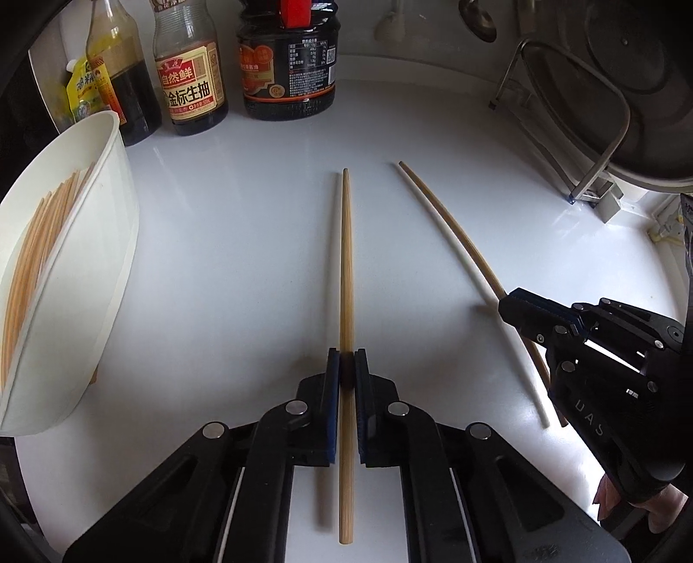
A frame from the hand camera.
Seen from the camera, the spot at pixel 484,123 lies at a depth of 27.7 cm.
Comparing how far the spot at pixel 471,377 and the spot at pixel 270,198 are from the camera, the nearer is the spot at pixel 471,377.
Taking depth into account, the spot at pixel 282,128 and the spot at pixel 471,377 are 26.2 cm apart.
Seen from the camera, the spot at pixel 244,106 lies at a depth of 24.1 cm.
